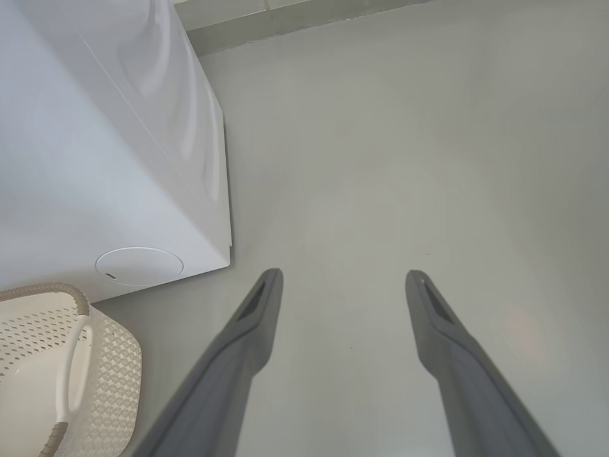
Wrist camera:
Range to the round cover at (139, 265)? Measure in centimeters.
46.5 centimeters
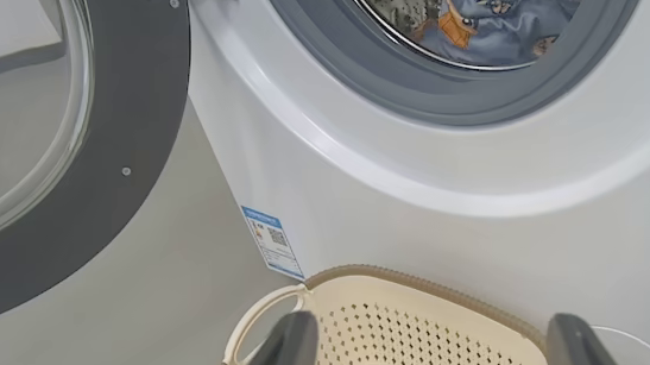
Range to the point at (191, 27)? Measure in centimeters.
61.4 centimeters
